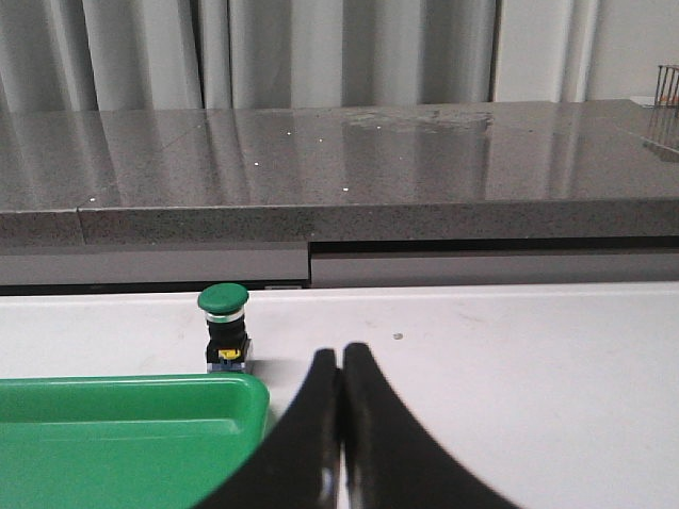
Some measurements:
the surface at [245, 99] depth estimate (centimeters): 109.9
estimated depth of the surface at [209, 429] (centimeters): 37.9
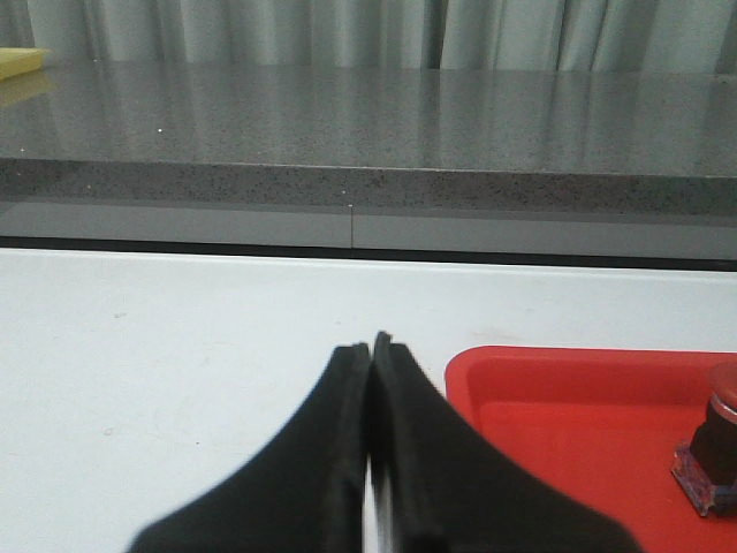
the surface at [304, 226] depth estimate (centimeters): 56.3
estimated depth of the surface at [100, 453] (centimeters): 33.8
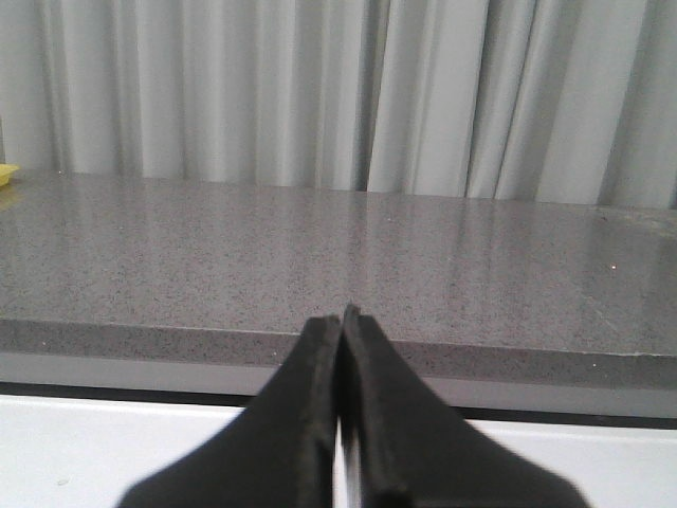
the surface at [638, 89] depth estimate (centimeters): 111.9
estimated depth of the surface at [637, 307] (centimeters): 65.7
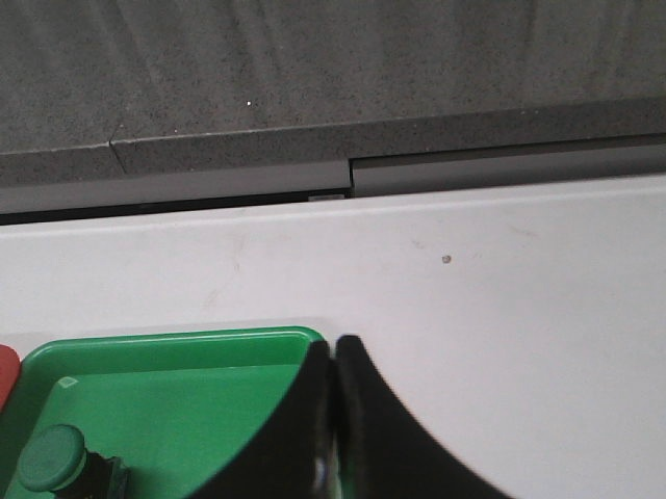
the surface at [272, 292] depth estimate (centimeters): 46.5
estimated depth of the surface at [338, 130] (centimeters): 47.3
